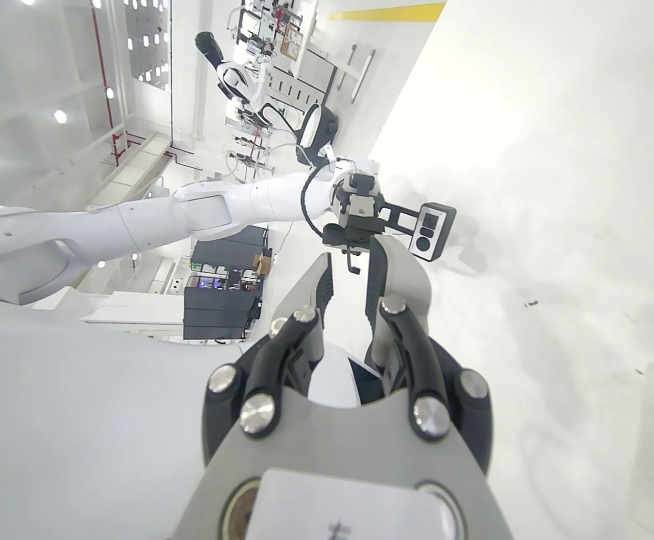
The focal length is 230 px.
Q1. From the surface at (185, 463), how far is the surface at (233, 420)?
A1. It comes to 1.0 ft.

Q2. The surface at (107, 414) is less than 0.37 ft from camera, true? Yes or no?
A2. no

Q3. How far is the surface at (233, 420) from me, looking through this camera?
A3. Its depth is about 0.2 ft.

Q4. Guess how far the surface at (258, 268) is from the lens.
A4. Estimated at 15.5 ft.

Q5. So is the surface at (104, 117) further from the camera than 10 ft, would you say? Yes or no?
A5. yes

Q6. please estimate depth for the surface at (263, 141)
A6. About 16.3 ft.

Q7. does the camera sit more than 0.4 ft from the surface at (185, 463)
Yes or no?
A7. yes

